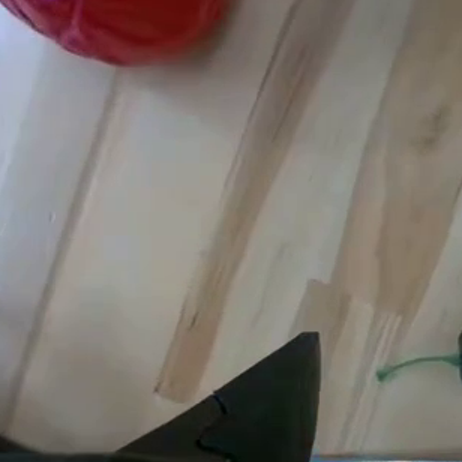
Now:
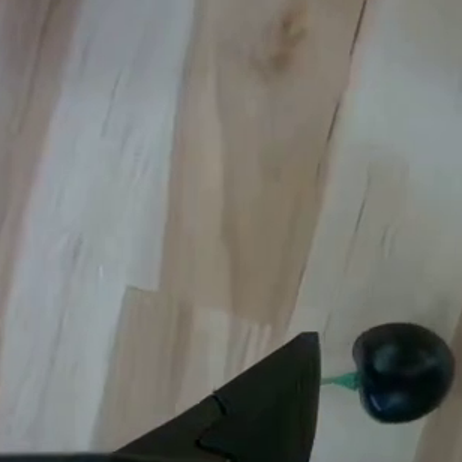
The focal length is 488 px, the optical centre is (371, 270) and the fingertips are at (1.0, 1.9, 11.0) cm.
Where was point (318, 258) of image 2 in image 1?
[440, 274]
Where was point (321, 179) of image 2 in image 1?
[448, 224]
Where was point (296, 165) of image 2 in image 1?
[432, 212]
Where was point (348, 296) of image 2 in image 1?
[458, 302]
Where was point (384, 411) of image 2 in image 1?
out of view
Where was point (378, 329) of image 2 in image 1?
out of view
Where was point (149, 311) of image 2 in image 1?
[322, 297]
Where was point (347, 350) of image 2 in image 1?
[454, 338]
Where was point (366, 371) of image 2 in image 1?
out of view
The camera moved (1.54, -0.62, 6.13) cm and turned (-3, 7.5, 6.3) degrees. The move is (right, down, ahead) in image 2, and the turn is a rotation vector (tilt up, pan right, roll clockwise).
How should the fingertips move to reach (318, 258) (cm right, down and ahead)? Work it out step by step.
Same point in image 1: (440, 274)
Lens distortion: small
Corrected for the turn = (440, 274) rotated by (3, -7.5, -6.3) degrees = (374, 244)
Shift in x = 374 - 318 = 56 px
Pixels from centre = 374 - 371 = 3 px
Depth = (focal length × move right - pixels from centre × move ahead) / shift = (488 × 1.54 - 3 × 6.13) / 56 = (751.52 - 18.39) / 56 = 733.13 / 56 = 13.1 cm
Right of the camera = (x - centre x) × depth / focal length = (318 - 371) × 13.1 / 488 = -1.4 cm
Down from the camera = (y - centre y) × depth / focal length = (258 - 270) × 13.1 / 488 = -0.3 cm
From the fingertips = (right, down, depth) - fingertips = (-1.4, -0.3, 13.1) - (1.0, 1.9, 11.0) = (-2.4, -2.2, 2.1) cm
Is that point where the fingertips would close? no
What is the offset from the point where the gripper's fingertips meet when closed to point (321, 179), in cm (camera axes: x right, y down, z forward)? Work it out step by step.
Same point in image 1: (448, 224)
Lens distortion: small
Corrected for the turn = (448, 224) rotated by (3, -7.5, -6.3) degrees = (377, 194)
Shift in x = 377 - 321 = 56 px
Pixels from centre = 377 - 371 = 6 px
Depth = (focal length × move right - pixels from centre × move ahead) / shift = (488 × 1.54 - 6 × 6.13) / 56 = (751.52 - 36.78) / 56 = 714.74 / 56 = 12.8 cm
Right of the camera = (x - centre x) × depth / focal length = (321 - 371) × 12.8 / 488 = -1.3 cm
Down from the camera = (y - centre y) × depth / focal length = (179 - 270) × 12.8 / 488 = -2.4 cm
From the fingertips = (right, down, depth) - fingertips = (-1.3, -2.4, 12.8) - (1.0, 1.9, 11.0) = (-2.3, -4.3, 1.8) cm
Is that point where the fingertips would close? no
